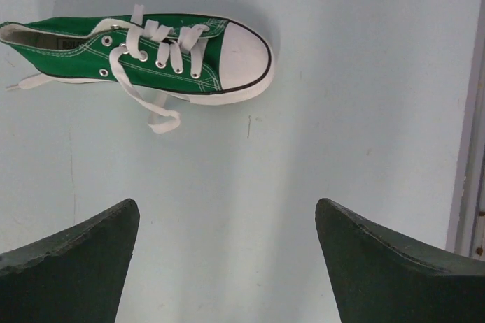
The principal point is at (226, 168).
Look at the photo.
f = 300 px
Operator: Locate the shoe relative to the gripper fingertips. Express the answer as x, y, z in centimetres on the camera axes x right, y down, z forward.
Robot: (-3.0, -12.5, 13.9)
